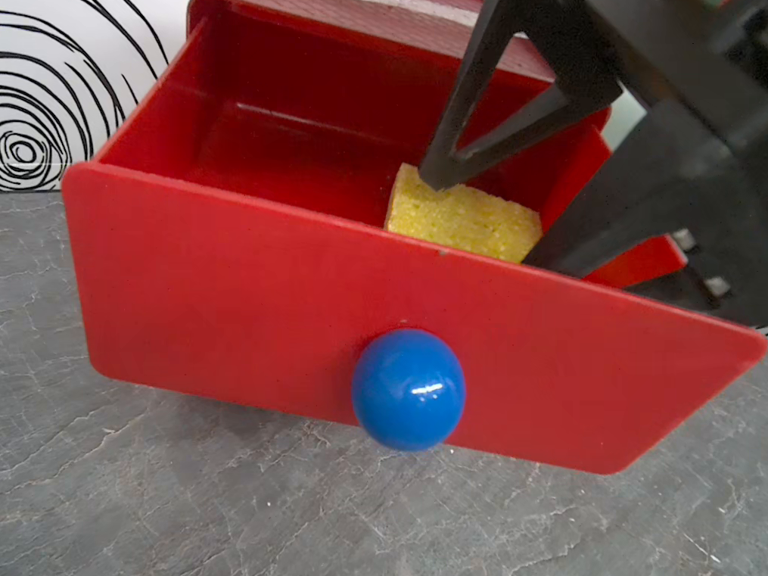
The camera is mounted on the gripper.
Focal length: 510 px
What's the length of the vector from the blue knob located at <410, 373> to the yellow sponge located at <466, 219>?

Estimated: 12.2 cm.

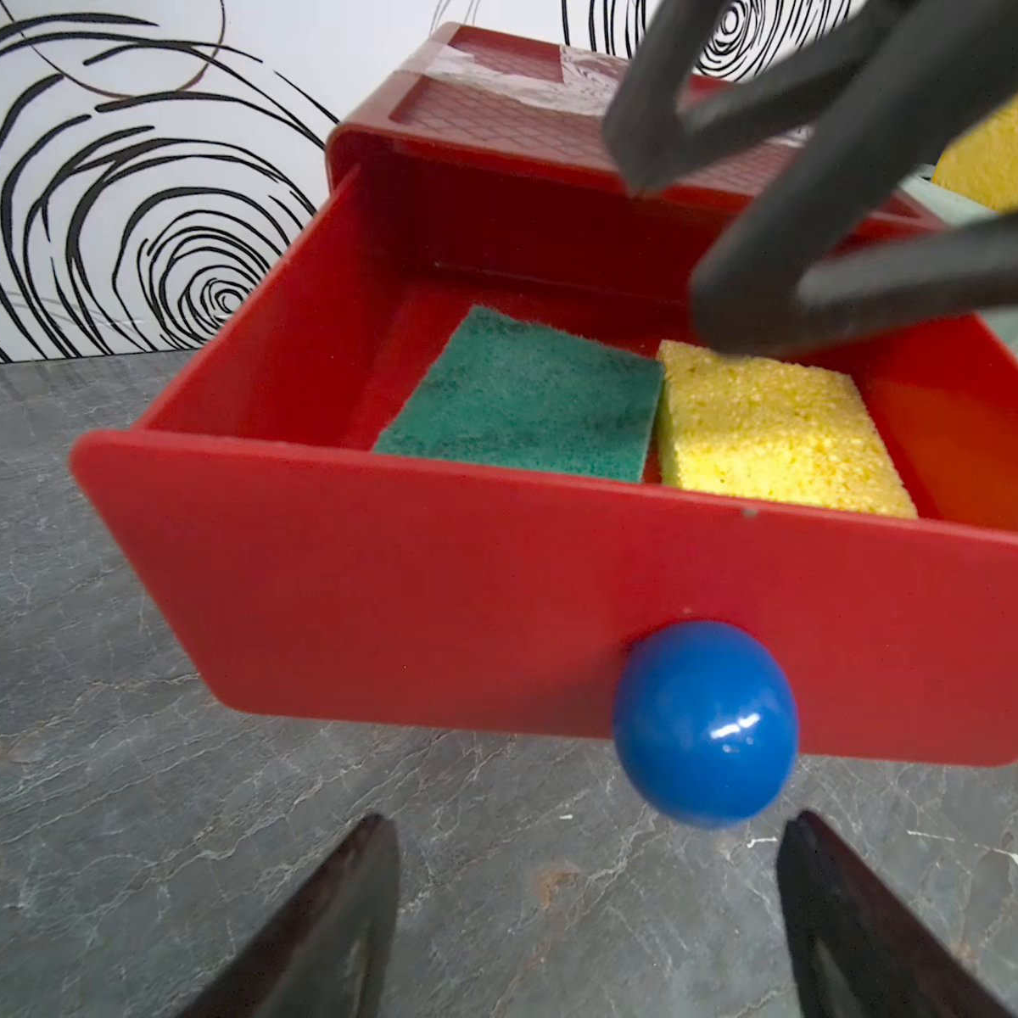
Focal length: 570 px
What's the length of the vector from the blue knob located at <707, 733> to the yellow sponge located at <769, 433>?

Estimated: 10.8 cm.

